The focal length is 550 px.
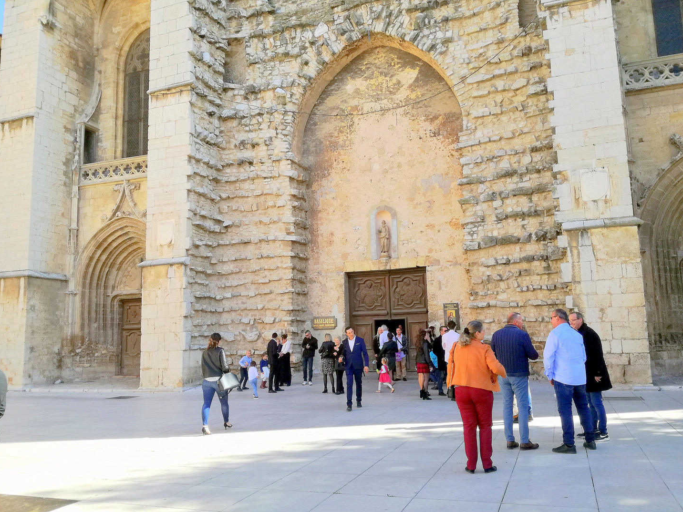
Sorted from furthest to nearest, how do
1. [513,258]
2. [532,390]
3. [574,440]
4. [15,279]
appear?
[15,279] → [513,258] → [532,390] → [574,440]

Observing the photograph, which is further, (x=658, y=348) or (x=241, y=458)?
(x=658, y=348)

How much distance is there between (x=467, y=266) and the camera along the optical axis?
1479 centimetres

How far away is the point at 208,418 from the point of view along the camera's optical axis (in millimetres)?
9184

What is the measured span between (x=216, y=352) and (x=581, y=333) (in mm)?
4836

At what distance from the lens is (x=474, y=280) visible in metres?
14.4

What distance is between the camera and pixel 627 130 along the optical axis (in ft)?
44.2

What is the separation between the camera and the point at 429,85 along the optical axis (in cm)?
1646

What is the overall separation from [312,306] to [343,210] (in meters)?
3.08

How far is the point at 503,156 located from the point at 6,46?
1657 centimetres

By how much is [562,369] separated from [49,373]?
16.3 m

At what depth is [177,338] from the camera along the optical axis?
48.7 feet

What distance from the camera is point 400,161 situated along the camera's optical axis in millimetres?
16449

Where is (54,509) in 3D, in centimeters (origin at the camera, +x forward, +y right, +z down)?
(451, -234, 207)

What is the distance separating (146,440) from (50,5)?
55.8ft

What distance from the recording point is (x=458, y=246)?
1546cm

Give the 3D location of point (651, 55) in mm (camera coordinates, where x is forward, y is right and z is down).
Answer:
(14504, 8132, -5277)

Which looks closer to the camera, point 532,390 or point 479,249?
point 532,390

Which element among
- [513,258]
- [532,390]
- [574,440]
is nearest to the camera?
[574,440]

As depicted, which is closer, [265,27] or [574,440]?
[574,440]

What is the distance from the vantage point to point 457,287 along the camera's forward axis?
15.3 m

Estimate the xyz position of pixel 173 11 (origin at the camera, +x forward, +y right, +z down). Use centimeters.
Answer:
(1634, -495, -724)

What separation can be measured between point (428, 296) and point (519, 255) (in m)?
2.87
